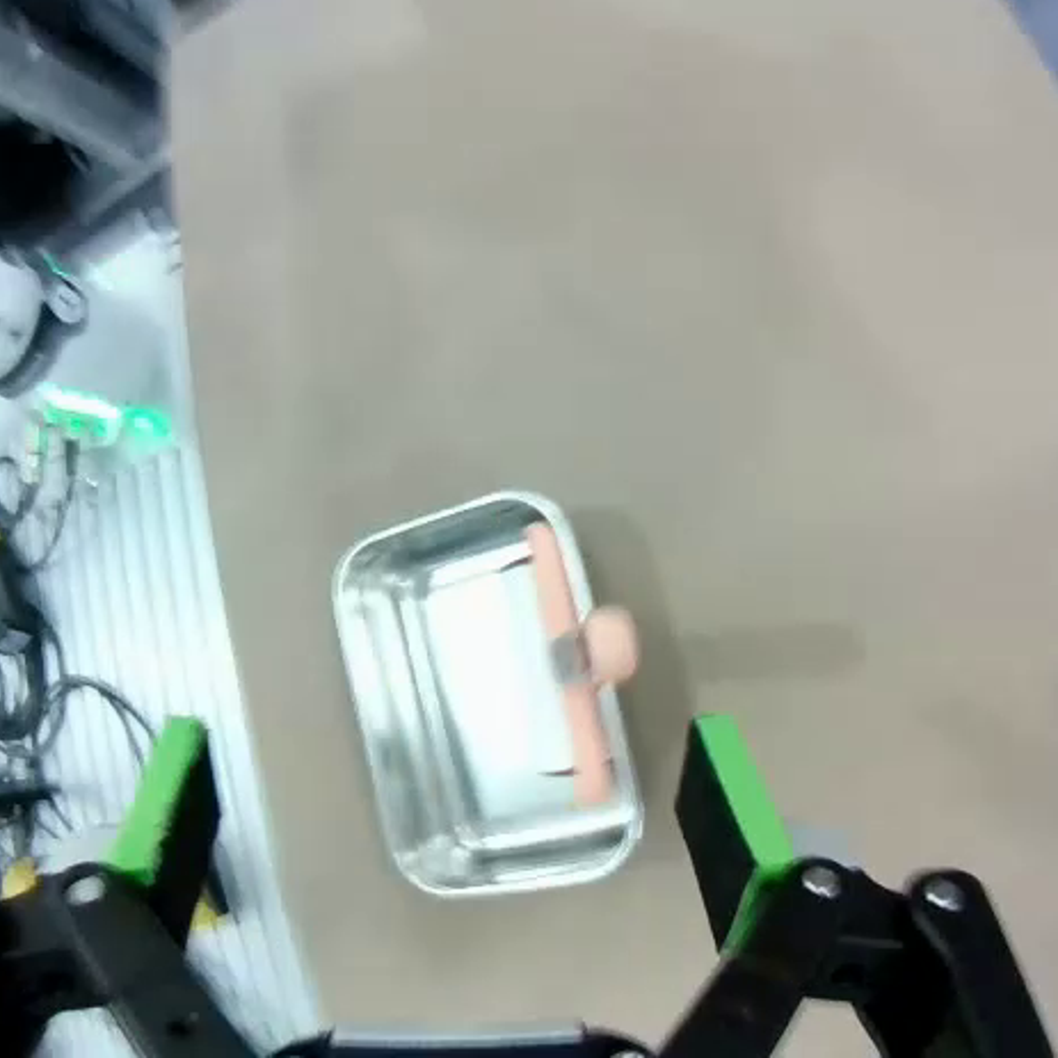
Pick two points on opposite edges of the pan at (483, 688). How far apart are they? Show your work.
Physical size: about 18.7 cm
Edge pixels: (457, 508), (545, 887)
Apparent size = sqrt((545 - 457)^2 + (887 - 508)^2) = 389 px
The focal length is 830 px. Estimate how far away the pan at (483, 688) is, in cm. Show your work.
Distance = focal length * physical size / apparent size = 830 * 18.7 / 389 = 39.9 cm
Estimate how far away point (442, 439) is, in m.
0.469
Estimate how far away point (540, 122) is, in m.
0.464
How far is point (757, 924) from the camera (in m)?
0.090
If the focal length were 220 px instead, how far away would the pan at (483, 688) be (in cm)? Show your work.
Distance = focal length * physical size / apparent size = 220 * 18.7 / 389 = 10.6 cm
